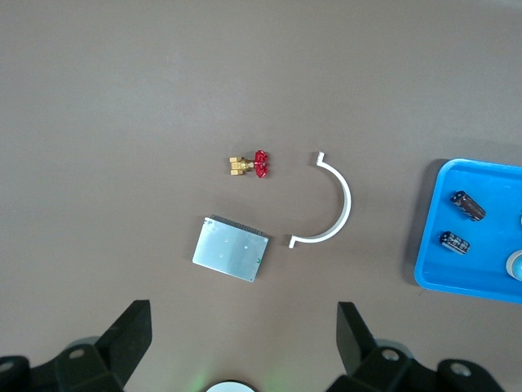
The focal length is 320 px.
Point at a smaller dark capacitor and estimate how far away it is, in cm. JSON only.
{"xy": [461, 199], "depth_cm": 59.8}
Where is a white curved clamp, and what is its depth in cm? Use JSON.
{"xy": [321, 237], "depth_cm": 62.8}
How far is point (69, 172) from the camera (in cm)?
65.1
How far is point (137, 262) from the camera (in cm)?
67.7
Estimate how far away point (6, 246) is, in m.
0.68
